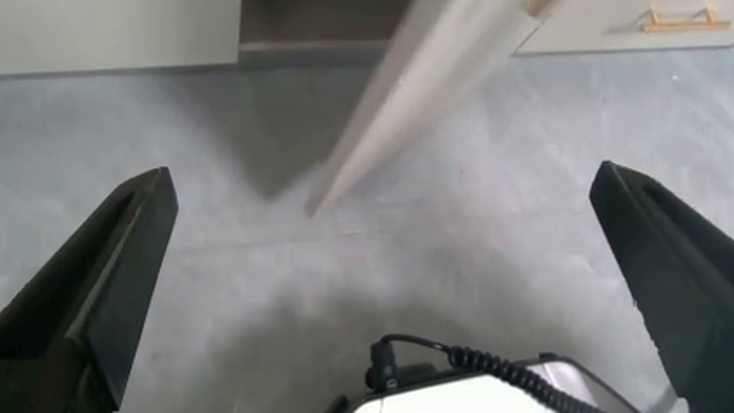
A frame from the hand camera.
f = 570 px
In the depth comparison of point (165, 301) and point (40, 7), the closer one is point (40, 7).
